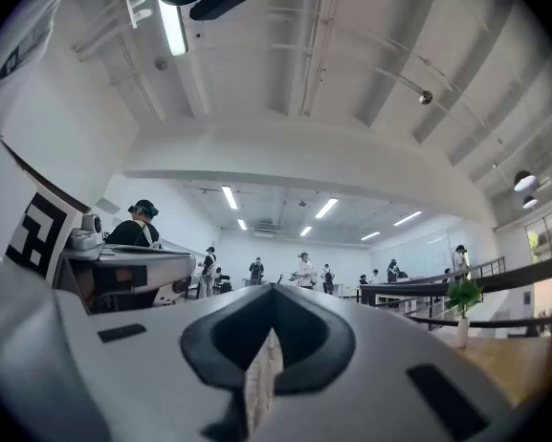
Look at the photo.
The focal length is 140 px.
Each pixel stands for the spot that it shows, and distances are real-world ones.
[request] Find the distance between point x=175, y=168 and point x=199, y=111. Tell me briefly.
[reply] Somewhere around 1.15 meters.
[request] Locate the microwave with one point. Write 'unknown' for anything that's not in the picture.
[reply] unknown
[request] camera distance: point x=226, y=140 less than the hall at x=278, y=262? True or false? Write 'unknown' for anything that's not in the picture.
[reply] true
